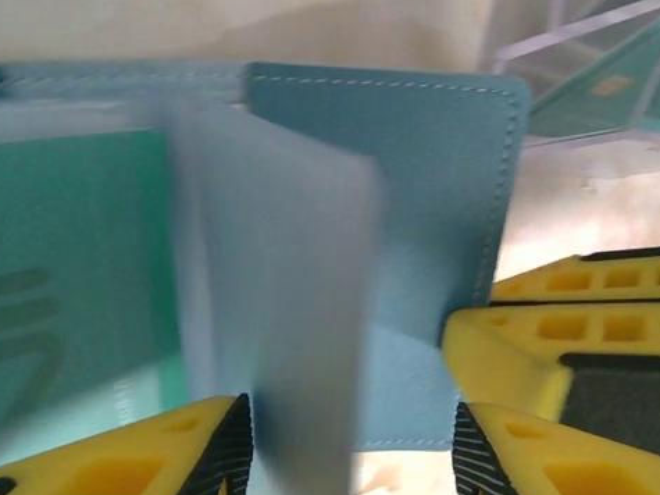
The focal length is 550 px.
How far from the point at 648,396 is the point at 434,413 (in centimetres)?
6.7

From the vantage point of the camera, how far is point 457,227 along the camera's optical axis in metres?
0.12

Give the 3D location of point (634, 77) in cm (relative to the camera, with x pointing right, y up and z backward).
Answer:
(7.6, 4.3, -13.2)

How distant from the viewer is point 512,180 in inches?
4.71

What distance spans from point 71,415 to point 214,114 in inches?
2.54

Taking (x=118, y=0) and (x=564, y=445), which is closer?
(x=564, y=445)

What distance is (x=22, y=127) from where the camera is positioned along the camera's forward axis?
0.09m

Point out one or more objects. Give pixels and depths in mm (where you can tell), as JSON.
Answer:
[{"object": "teal card", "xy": [657, 84]}, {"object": "teal-green credit card", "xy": [40, 292], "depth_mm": 98}, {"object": "clear acrylic stand", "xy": [637, 28]}, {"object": "light blue-grey inner panel", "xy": [282, 307], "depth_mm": 84}]

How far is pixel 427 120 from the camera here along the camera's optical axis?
0.11 metres

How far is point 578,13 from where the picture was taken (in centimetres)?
13.4

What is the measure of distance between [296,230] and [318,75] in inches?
1.83

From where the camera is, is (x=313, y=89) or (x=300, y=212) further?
(x=313, y=89)

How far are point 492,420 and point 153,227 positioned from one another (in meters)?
0.07

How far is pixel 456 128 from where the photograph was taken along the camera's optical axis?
4.49 inches

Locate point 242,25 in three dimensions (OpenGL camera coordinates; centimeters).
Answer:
(-1.8, 4.5, -11.0)

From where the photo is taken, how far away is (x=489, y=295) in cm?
13.3

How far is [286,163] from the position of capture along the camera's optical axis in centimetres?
7.4

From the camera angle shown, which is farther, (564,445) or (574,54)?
(574,54)
